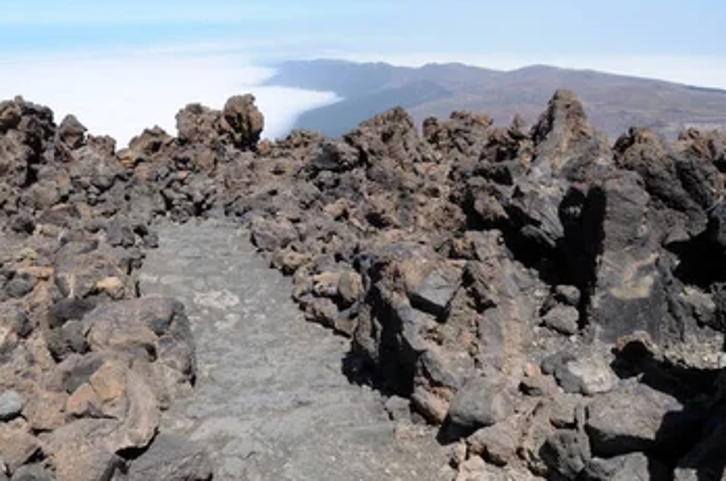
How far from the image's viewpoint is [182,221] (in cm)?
1924

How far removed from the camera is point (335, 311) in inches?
484

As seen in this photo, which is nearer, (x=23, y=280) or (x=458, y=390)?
(x=458, y=390)

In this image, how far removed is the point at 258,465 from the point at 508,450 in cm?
241

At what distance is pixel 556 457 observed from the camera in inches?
301

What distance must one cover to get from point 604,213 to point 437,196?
305 inches

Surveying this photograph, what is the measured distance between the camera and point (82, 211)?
16.8 m

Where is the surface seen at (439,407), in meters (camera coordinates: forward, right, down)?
(8.81, 0.80, 1.73)

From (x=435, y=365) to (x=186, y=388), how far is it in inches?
122

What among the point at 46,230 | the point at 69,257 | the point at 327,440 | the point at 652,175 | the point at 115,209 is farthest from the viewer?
the point at 115,209

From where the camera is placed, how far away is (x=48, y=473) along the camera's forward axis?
22.8 ft

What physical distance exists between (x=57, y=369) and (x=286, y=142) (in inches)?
643

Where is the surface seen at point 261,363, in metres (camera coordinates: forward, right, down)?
(11.05, -1.35, 1.63)

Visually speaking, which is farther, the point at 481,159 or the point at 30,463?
the point at 481,159

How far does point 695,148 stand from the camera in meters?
12.1

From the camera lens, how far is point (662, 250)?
10.1 meters

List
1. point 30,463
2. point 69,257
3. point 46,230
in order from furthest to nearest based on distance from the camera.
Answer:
point 46,230, point 69,257, point 30,463

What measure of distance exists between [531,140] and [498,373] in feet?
25.6

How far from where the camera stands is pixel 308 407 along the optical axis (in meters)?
9.48

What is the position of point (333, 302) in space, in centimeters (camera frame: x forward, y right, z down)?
(1259, -44, 94)

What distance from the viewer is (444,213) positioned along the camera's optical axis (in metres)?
15.4

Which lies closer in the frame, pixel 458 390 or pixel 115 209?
pixel 458 390

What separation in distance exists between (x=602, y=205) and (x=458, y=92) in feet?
191
